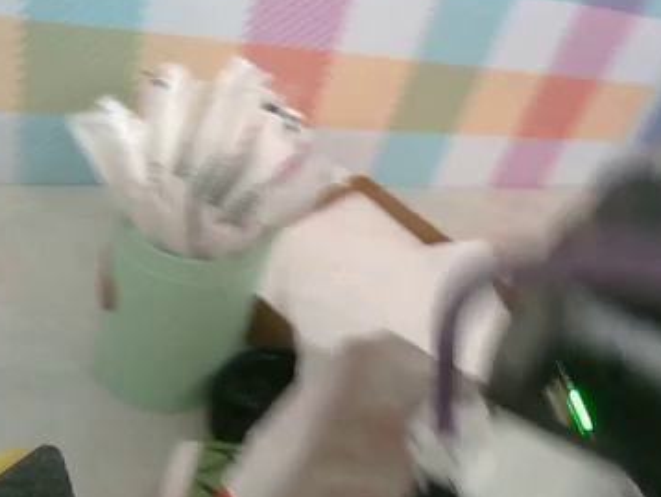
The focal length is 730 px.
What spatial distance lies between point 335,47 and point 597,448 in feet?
1.859

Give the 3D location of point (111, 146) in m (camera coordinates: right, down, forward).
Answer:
(-0.124, -0.059, 0.427)

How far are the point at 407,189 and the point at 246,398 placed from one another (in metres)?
0.372

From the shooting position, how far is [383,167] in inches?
32.04

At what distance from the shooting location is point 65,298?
0.598 meters

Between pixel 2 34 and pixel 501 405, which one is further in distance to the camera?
pixel 2 34

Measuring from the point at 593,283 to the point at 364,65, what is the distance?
1.904ft

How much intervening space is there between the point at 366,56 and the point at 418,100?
0.090 m

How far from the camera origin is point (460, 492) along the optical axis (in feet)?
0.779

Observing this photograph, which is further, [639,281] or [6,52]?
[6,52]

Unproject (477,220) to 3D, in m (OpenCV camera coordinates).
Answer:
(0.171, -0.032, 0.828)

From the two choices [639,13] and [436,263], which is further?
[639,13]

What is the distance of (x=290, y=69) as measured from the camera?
68.2cm

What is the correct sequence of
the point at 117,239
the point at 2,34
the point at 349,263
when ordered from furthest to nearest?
1. the point at 349,263
2. the point at 2,34
3. the point at 117,239

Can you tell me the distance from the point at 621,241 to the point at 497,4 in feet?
2.000

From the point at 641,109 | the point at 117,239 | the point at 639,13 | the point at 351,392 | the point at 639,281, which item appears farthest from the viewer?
the point at 641,109

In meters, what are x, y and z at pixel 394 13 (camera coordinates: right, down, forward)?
(0.061, -0.222, 0.674)

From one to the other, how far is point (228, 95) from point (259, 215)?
0.261 ft

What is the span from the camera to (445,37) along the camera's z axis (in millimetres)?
713

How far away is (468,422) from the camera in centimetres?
24.7

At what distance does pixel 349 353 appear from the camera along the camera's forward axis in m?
0.299

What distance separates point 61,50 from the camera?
23.57 inches

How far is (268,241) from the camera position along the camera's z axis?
48.3 cm
